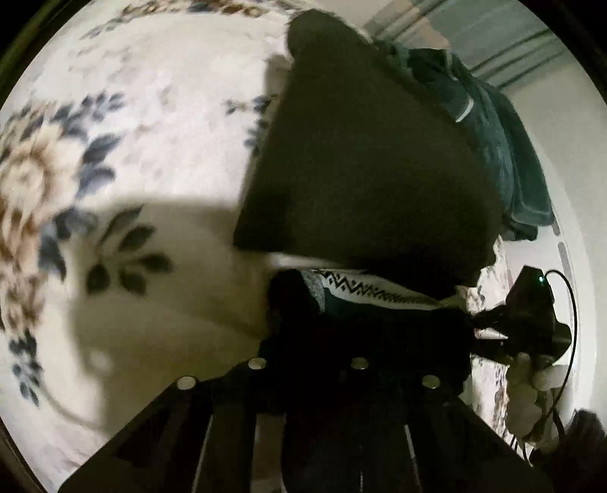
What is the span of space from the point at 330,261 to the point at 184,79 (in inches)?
8.19

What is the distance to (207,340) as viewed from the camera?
0.110 meters

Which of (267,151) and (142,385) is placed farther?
(267,151)

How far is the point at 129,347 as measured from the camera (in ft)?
0.277

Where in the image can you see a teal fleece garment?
[505, 159]

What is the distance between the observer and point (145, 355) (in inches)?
3.48

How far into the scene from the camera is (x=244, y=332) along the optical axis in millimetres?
124

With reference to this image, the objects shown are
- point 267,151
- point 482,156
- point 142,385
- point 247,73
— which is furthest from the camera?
point 482,156

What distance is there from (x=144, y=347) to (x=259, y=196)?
105mm

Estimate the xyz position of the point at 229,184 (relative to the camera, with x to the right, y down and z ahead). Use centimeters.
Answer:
(-5.4, -5.0, 14.3)

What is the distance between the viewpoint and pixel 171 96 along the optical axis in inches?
5.08

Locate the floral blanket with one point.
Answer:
(125,114)

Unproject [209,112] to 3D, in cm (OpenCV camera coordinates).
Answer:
(-8.1, -11.8, 14.7)

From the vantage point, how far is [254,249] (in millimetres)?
138

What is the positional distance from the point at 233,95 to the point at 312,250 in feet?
0.533

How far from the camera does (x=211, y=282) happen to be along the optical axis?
0.121 meters

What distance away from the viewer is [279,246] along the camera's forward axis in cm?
14.2

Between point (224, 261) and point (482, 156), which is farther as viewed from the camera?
point (482, 156)

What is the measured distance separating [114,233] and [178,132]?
0.085 metres
